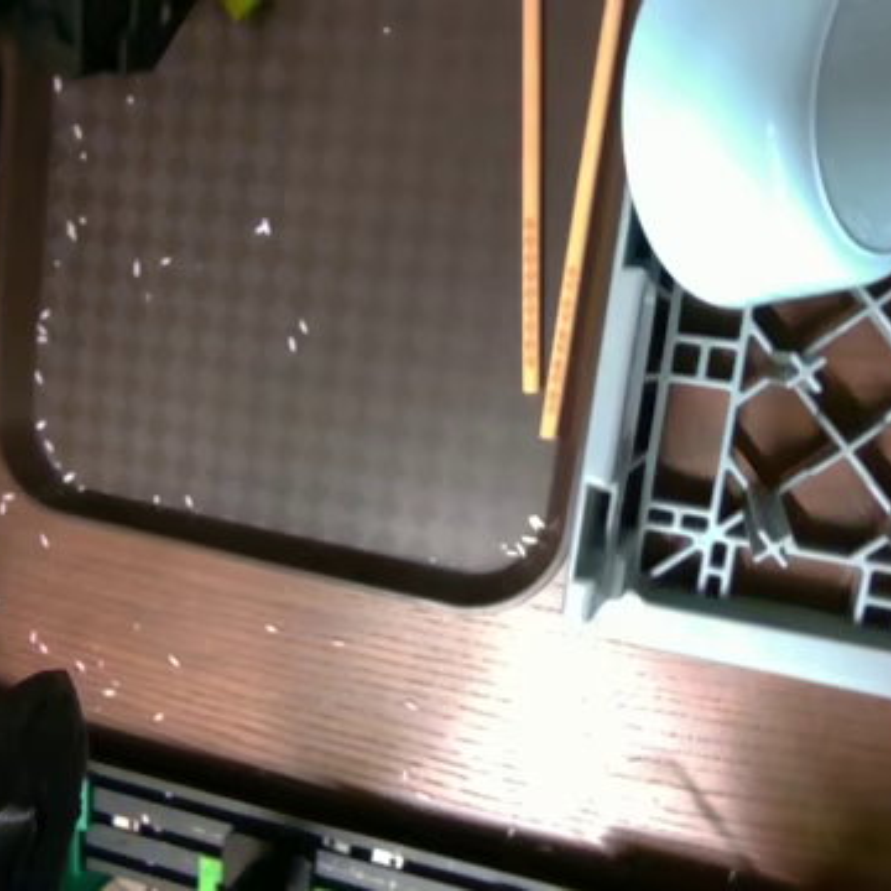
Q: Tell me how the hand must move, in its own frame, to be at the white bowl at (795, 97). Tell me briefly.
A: You'd move 6.8 cm right, 6.6 cm up and 14.3 cm forward.
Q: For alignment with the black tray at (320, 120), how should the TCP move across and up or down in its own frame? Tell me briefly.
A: Shift 8.8 cm left and 5.4 cm up.
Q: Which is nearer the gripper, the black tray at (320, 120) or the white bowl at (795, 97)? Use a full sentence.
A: Considering the white bowl and the black tray at (320, 120), the one nearest the gripper tips turns out to be the white bowl.
